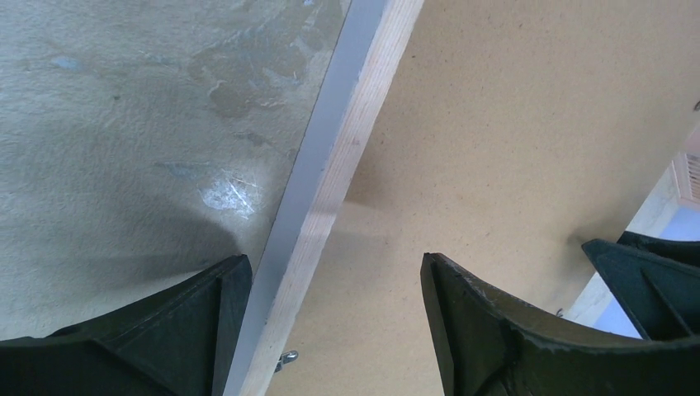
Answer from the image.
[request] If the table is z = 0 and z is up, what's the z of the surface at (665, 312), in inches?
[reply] 3.1 inches
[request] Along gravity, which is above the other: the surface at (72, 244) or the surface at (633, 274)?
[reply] the surface at (633, 274)
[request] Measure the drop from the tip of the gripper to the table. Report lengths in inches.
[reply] 0.7 inches
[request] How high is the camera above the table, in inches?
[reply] 4.8 inches
